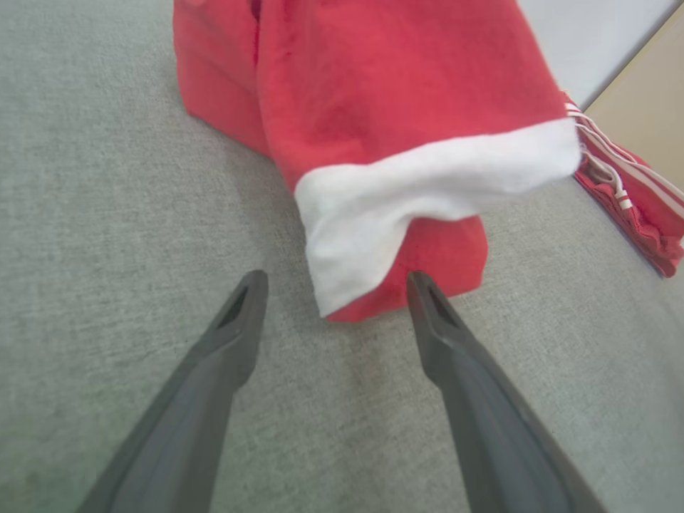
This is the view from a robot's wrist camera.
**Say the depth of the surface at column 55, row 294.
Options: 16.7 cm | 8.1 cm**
8.1 cm

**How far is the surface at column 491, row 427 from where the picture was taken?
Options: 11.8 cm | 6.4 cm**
6.4 cm

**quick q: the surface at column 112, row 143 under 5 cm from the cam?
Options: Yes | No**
No

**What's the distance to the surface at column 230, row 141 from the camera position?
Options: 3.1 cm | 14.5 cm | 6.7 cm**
14.5 cm

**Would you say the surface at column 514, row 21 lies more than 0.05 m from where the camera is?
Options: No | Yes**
Yes

